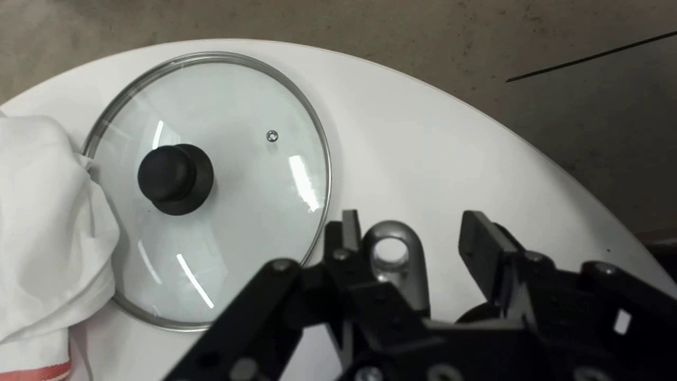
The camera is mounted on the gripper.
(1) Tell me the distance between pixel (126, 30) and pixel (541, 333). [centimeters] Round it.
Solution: 165 cm
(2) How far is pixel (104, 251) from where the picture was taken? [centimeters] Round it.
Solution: 32 cm
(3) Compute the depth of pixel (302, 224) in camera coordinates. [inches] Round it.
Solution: 13 in
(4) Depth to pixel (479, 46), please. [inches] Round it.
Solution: 44 in
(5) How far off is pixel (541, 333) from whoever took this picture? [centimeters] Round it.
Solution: 9 cm
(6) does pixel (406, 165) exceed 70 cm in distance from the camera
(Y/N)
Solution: N
